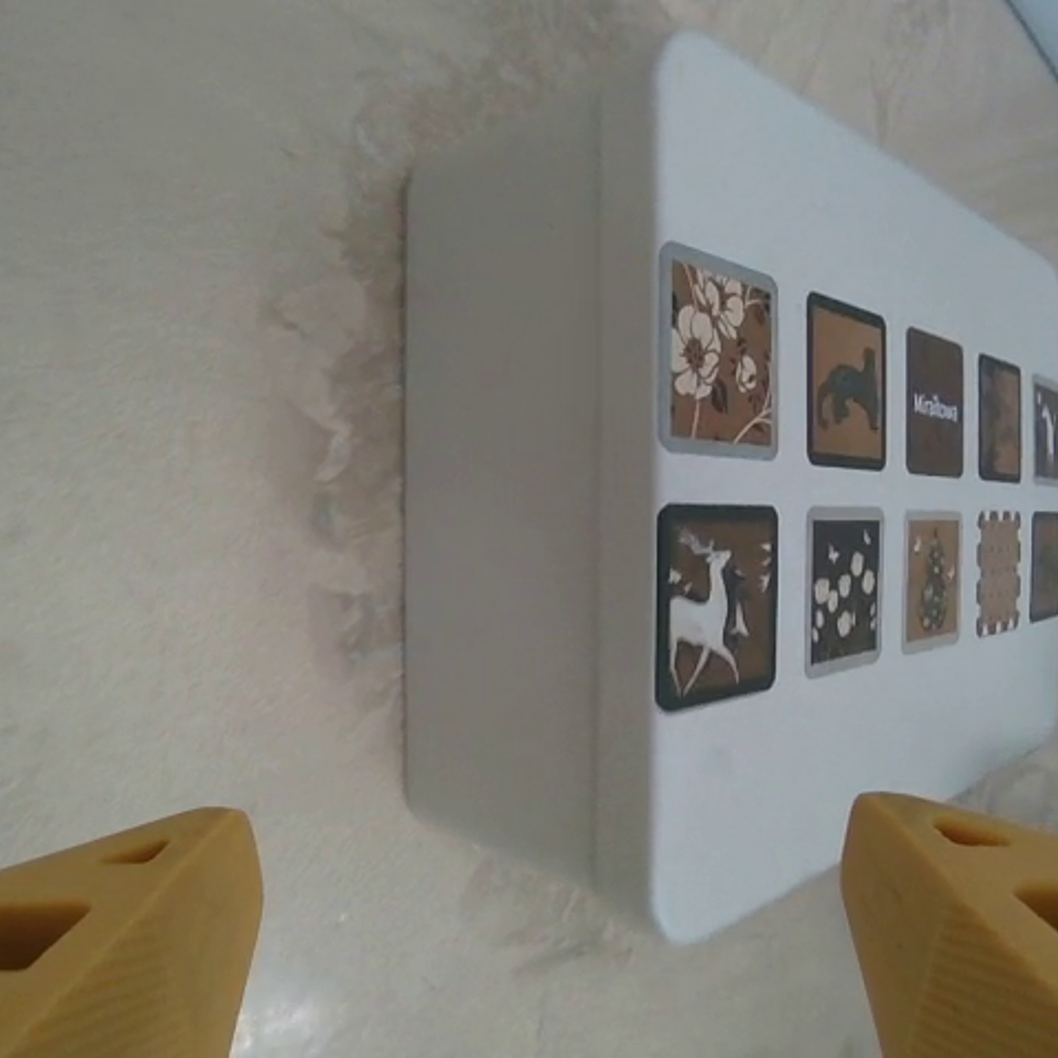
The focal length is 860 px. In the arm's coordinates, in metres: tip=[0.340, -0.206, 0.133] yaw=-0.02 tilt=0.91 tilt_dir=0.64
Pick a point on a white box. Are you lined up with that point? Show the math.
White box: pixel (684, 170)
Spot straight below the gripper: (139, 707)
Offset right in the image ~ 0.062 m
Offset up in the image ~ 0.103 m
Image right, in the arm's axes = (cos(yaw), sin(yaw)) = (cos(-0.02), sin(-0.02)) = (1.000, -0.020)
Image up, in the arm's axes = (-sin(yaw), cos(yaw)) = (0.020, 1.000)
Move = offset right * image right + offset up * image up = 0.062 * (1.000, -0.020) + 0.103 * (0.020, 1.000) = (0.064, 0.102) m
New position = tip + move = (0.340, -0.206) + (0.064, 0.102) = (0.404, -0.104) m
Distance to move = sqrt(0.064**2 + 0.102**2) = 0.120 m
Lined up (within 0.02 m)? 0.120 >= 0.02, so no
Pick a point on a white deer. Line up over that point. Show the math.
White deer: pixel (693, 622)
Spot straight below the gripper: (139, 707)
Offset right in the image ~ 0.071 m
Offset up in the image ~ 0.018 m
Image right, in the arm's axes = (cos(yaw), sin(yaw)) = (cos(-0.02), sin(-0.02)) = (1.000, -0.020)
Image up, in the arm's axes = (-sin(yaw), cos(yaw)) = (0.020, 1.000)
Move = offset right * image right + offset up * image up = 0.071 * (1.000, -0.020) + 0.018 * (0.020, 1.000) = (0.071, 0.017) m
New position = tip + move = (0.340, -0.206) + (0.071, 0.017) = (0.411, -0.189) m
Distance to move = sqrt(0.071**2 + 0.017**2) = 0.073 m
Lined up already (within 0.02 m)? 0.073 >= 0.02, so no
